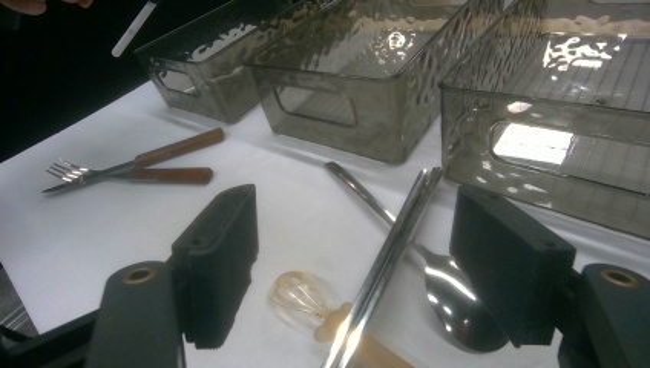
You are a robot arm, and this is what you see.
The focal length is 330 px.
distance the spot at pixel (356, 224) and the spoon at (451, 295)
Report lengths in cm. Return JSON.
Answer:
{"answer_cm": 7.9}
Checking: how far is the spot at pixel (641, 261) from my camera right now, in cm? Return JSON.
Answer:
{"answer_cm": 17.3}
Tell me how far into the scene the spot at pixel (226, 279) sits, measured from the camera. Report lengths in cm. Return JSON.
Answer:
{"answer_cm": 7.4}
